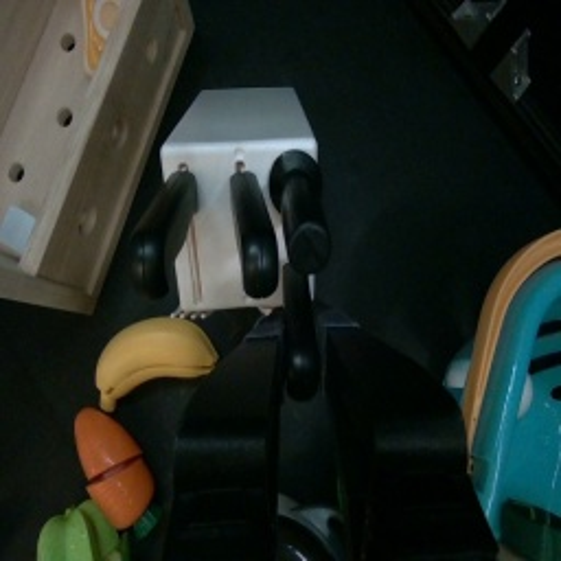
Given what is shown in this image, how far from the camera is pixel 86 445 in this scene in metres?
0.234

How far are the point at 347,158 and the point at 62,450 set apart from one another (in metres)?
0.279

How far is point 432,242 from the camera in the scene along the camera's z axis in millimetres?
272

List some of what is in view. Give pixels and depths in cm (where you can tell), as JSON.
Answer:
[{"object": "white knife block", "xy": [237, 158]}, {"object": "outermost knife", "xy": [301, 220]}, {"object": "banana", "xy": [158, 360], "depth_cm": 24.1}]

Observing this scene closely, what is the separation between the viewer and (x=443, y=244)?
0.889ft

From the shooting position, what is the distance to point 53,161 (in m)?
0.264

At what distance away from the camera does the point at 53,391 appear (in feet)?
0.866

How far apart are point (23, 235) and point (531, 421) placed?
0.374 meters

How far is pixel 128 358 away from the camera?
0.788ft

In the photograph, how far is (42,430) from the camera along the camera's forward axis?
26.1 centimetres

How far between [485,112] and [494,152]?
0.026m

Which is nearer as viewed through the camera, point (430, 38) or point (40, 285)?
point (40, 285)

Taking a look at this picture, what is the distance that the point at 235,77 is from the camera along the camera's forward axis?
0.291m

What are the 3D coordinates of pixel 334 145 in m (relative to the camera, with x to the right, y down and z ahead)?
(0.044, -0.083, 0.281)

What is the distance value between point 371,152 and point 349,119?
2.8 centimetres

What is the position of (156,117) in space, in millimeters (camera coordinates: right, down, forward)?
(-97, -96, 268)
